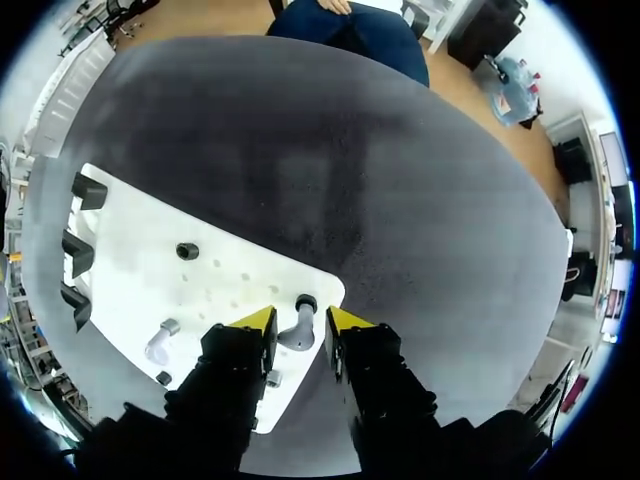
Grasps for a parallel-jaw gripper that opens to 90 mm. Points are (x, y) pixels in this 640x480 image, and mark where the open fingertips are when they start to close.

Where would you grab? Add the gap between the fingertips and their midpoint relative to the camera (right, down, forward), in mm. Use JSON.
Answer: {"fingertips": [[270, 304], [333, 319]], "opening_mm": 37, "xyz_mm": [-4, 44, 113]}

